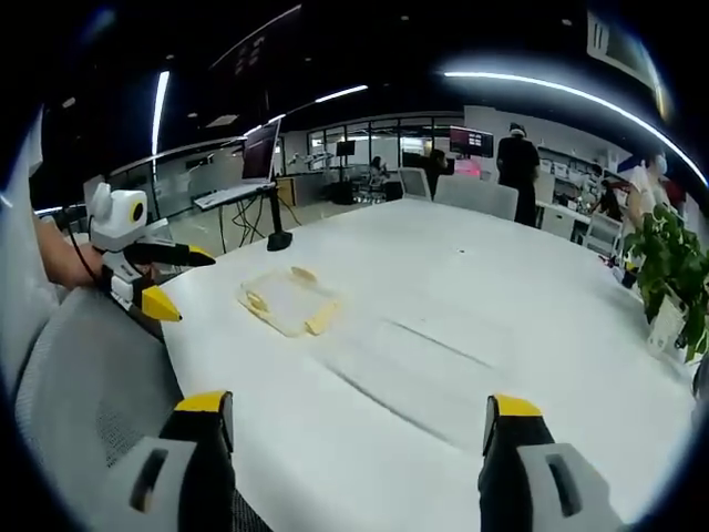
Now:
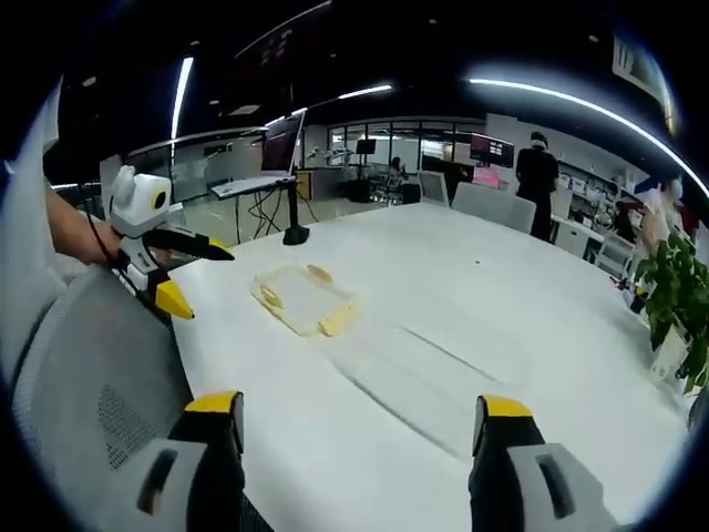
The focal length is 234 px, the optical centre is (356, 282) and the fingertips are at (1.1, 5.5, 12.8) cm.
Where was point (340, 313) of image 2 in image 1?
[326, 312]
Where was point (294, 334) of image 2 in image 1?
[281, 335]
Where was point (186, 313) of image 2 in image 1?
[173, 314]
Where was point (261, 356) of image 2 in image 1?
[250, 358]
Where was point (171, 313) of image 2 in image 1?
[159, 319]
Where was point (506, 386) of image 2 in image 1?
[499, 371]
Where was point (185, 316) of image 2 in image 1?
[173, 318]
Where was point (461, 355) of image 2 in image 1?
[450, 343]
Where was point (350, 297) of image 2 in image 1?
[334, 295]
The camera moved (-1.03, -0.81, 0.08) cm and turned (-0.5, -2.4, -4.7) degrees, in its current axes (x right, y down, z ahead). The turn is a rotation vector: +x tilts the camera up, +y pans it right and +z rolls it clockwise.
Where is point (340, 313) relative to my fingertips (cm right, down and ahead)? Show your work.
Same point in image 1: (326, 312)
Lens distortion: small
Without the rotation = (326, 312) rotated by (0.5, 2.4, 4.7) degrees = (334, 308)
Shift in x = 334 - 340 = -6 px, too small to triangulate
Depth by eye ≈ 32.9 cm
Right of the camera = (x - centre x) × depth / focal length = (340 - 356) × 32.9 / 234 = -2.2 cm
Down from the camera = (y - centre y) × depth / focal length = (313 - 282) × 32.9 / 234 = 4.4 cm
From the fingertips = (right, down, depth) - fingertips = (-2.2, 4.4, 32.9) - (1.1, 5.5, 12.8) = (-3.3, -1.1, 20.1) cm
Between the fingers? no
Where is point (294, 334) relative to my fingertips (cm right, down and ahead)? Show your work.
Same point in image 1: (281, 335)
Lens distortion: small
Without the rotation = (281, 335) rotated by (0.5, 2.4, 4.7) degrees = (288, 326)
Shift in y = 326 - 334 = -8 px, too small to triangulate
Depth by eye ≈ 29.5 cm
Right of the camera ≈ -8.2 cm
Down from the camera ≈ 6.8 cm
From the fingertips = (right, down, depth) - fingertips = (-8.2, 6.8, 29.5) - (1.1, 5.5, 12.8) = (-9.3, 1.3, 16.7) cm
Between the fingers? no
